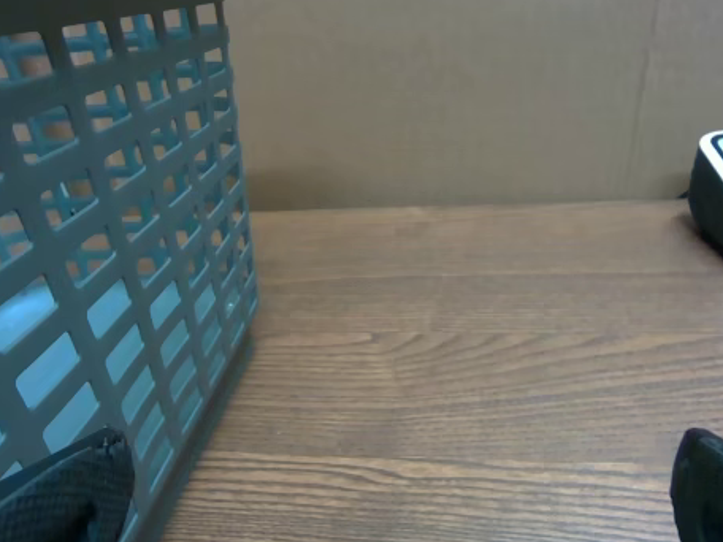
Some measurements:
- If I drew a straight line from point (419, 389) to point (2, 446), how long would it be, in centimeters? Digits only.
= 24.2
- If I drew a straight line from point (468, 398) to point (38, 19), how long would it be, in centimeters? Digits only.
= 29.0
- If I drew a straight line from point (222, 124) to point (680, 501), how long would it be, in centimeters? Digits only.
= 28.6
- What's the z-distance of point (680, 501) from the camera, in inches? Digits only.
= 3.4
